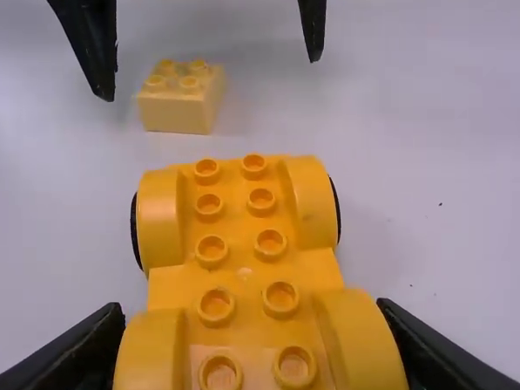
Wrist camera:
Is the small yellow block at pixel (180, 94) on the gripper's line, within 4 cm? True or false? False.
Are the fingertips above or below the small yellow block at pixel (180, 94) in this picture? The fingertips appear below the small yellow block at pixel (180, 94) in the picture.
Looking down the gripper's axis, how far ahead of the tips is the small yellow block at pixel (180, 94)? It's 0.09 m.
